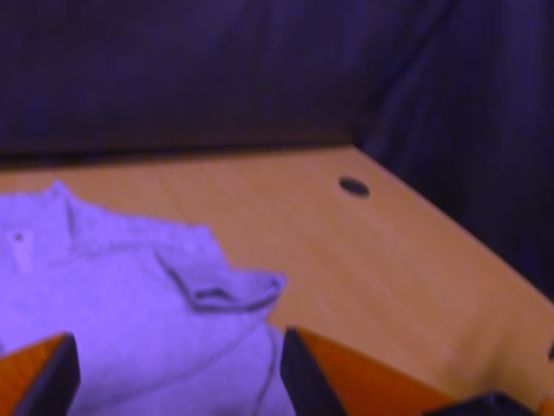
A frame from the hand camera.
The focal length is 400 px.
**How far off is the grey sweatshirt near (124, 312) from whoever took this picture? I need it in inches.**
12 in

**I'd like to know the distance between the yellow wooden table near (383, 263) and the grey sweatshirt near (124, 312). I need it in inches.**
12 in

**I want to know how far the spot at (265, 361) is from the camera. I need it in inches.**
11 in

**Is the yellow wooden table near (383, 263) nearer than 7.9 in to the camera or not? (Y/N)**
N

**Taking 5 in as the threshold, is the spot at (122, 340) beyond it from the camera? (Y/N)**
Y

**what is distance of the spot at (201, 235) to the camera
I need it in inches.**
16 in

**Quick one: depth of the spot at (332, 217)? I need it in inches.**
21 in

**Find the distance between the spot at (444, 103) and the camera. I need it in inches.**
28 in

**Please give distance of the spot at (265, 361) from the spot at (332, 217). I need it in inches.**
11 in

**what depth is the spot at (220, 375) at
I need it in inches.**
10 in

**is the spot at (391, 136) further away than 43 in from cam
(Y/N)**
N

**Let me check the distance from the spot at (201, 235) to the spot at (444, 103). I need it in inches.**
23 in

